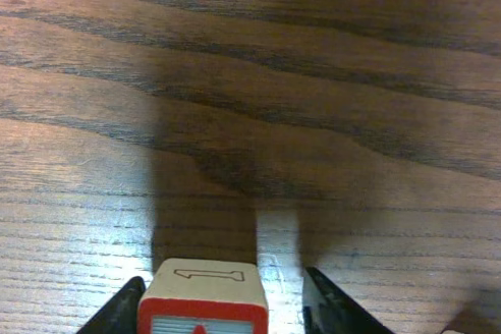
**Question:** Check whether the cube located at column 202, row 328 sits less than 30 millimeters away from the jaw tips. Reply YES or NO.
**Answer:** YES.

